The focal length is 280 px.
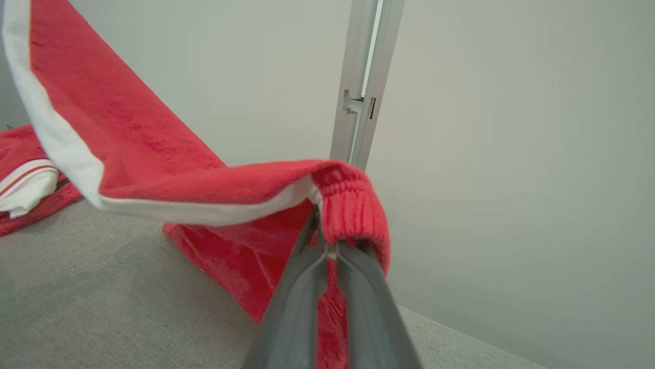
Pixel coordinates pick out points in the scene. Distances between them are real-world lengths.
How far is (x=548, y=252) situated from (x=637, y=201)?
0.132 metres

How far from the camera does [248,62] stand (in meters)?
0.547

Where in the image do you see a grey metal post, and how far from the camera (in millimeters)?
(368, 68), 462 millimeters

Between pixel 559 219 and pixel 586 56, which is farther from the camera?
pixel 559 219

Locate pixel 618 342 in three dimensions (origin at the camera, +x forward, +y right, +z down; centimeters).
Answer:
(44.9, 48.2, 26.0)

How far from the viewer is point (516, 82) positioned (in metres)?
0.388

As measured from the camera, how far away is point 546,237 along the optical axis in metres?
0.442

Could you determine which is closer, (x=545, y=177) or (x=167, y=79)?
(x=545, y=177)

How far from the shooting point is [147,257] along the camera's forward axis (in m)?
0.288

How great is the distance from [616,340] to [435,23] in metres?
0.585

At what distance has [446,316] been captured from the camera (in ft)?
1.861

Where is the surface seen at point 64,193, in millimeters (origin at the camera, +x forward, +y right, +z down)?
(343, -333, 12)

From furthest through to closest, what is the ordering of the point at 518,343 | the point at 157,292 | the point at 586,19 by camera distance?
the point at 518,343
the point at 586,19
the point at 157,292

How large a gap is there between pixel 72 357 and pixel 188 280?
0.099m

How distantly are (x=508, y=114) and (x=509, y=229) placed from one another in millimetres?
184

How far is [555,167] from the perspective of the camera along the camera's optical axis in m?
0.404

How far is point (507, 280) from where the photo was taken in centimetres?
49.3

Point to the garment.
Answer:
(142,138)

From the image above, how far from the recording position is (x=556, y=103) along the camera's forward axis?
0.378m
